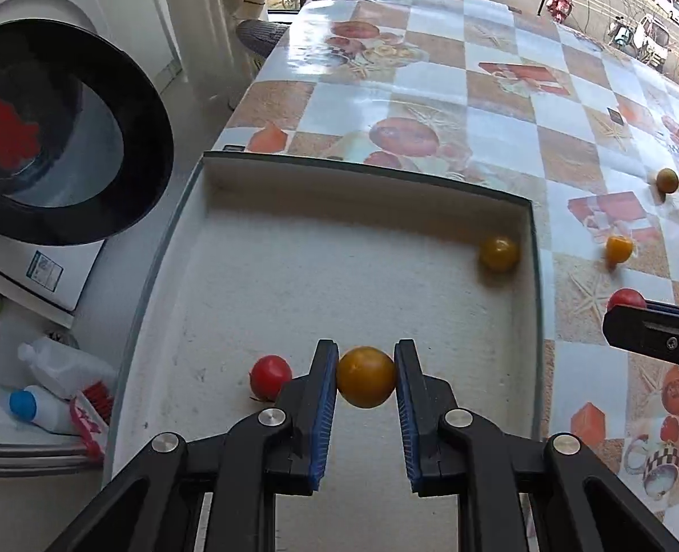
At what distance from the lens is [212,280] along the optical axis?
8.13 inches

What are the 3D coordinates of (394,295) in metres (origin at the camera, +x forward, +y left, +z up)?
(0.200, -0.031, -0.011)

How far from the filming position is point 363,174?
7.88 inches

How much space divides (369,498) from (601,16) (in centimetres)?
361.5

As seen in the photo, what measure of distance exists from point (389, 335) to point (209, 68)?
1.089 meters

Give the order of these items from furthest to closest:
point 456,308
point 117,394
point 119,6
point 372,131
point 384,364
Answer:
point 119,6, point 372,131, point 456,308, point 117,394, point 384,364

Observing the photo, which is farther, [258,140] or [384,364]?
[258,140]

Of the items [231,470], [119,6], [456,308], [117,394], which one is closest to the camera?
[231,470]

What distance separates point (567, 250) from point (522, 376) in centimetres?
10.5

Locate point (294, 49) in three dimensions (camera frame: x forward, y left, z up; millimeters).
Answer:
(301, 49, 227)

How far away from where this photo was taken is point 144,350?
171 mm

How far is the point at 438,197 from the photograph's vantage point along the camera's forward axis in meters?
0.204

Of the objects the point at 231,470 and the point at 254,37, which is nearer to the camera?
the point at 231,470

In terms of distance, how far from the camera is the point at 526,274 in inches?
7.19

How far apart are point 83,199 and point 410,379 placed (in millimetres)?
678

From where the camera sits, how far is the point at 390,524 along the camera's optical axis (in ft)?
0.493

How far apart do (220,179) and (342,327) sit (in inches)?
4.96

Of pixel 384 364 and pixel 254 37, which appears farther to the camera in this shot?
pixel 254 37

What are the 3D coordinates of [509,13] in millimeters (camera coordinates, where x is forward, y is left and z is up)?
(323, -215, 340)

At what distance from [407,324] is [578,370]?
0.385ft

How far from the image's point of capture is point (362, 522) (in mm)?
152

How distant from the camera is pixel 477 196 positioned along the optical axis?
0.195m

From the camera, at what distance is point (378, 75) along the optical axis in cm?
27.9
